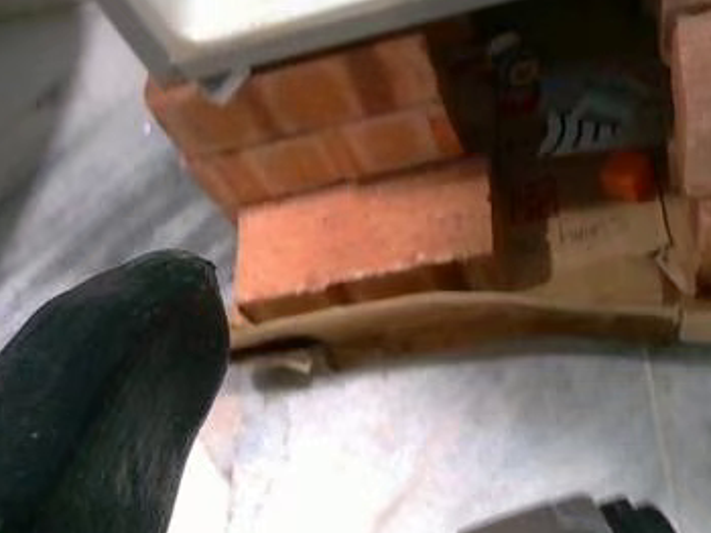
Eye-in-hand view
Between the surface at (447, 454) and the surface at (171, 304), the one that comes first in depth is the surface at (171, 304).
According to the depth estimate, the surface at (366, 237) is 63.0 centimeters from the camera.
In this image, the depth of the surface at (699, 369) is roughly 56.2 centimeters.
